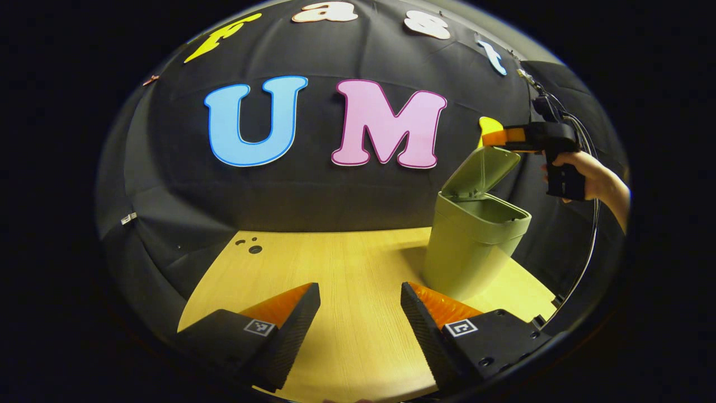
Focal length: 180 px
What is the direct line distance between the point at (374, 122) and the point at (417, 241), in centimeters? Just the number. 49.9
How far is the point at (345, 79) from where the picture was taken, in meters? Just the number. 0.363
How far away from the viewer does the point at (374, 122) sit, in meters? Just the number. 0.435
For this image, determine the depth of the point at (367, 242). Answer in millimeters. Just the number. 636
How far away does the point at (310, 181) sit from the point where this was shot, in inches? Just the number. 20.1
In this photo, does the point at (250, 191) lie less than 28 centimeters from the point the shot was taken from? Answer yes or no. no
